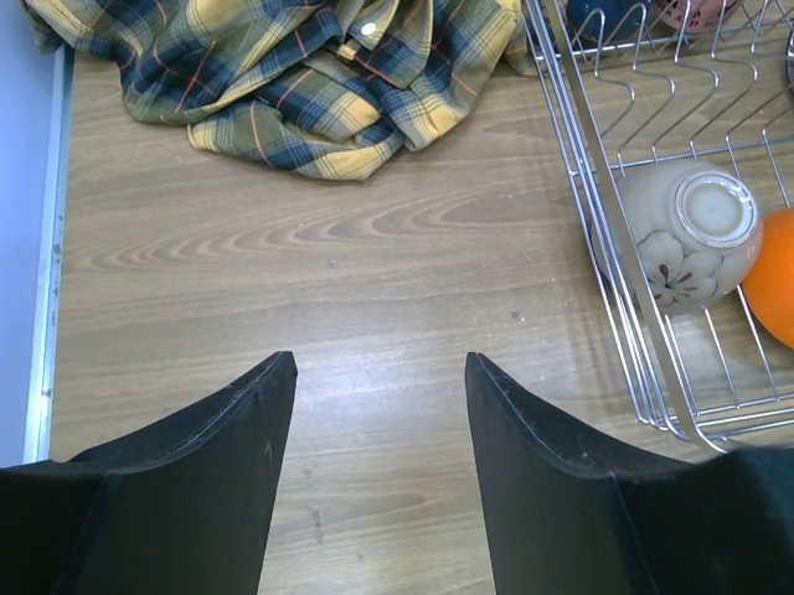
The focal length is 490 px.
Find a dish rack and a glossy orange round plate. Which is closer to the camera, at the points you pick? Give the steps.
Dish rack: at (660, 96), depth ~ 42.5 cm
Glossy orange round plate: at (767, 285), depth ~ 33.6 cm
Comparison: 33.6 < 42.5
Closer: glossy orange round plate
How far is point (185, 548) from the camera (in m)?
0.075
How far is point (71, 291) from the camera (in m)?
0.388
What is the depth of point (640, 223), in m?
0.317
